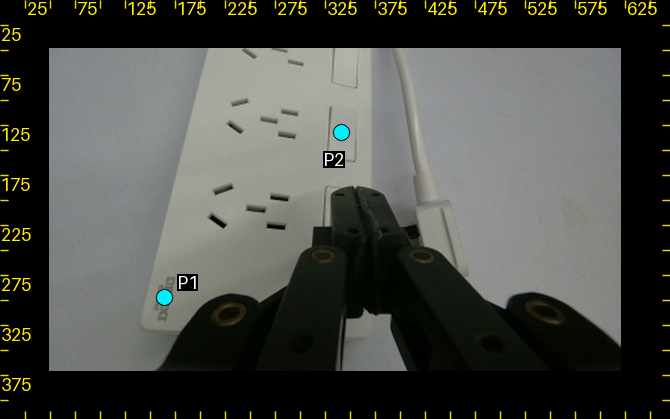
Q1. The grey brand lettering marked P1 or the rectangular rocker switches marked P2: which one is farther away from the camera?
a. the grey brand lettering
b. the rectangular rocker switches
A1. b. the rectangular rocker switches

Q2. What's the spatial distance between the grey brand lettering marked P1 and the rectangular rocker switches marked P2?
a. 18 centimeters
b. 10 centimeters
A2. b. 10 centimeters

